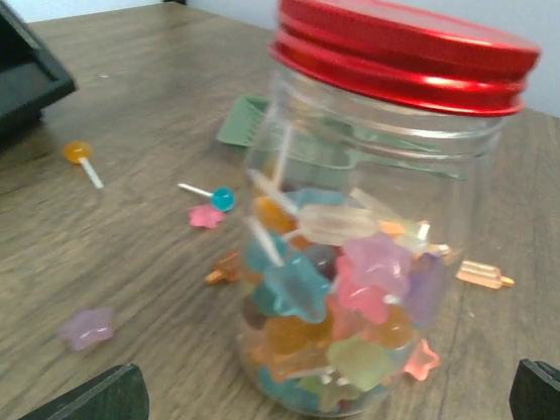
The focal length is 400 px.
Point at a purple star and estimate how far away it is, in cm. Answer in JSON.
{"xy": [88, 327], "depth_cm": 16.3}
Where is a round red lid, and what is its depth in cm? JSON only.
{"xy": [379, 49], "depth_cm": 7.1}
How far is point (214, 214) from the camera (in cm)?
23.8
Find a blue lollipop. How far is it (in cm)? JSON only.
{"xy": [223, 198], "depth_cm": 24.0}
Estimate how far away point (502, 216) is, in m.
0.296
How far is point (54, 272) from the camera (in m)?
0.187
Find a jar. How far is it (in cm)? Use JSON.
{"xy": [394, 97], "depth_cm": 7.5}
